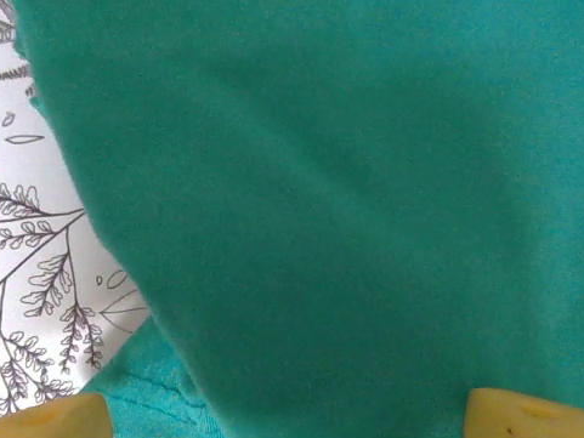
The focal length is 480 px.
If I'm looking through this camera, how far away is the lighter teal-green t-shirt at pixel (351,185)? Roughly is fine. 102 mm
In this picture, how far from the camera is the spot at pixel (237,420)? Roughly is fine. 91 mm
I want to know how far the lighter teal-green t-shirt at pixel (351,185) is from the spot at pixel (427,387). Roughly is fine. 45 mm
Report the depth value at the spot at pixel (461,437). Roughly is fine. 95 mm
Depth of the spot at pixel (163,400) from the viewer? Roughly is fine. 105 mm
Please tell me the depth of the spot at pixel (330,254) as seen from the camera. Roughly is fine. 97 mm
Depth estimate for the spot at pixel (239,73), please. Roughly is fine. 102 mm
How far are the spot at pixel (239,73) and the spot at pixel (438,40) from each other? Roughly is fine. 47 mm
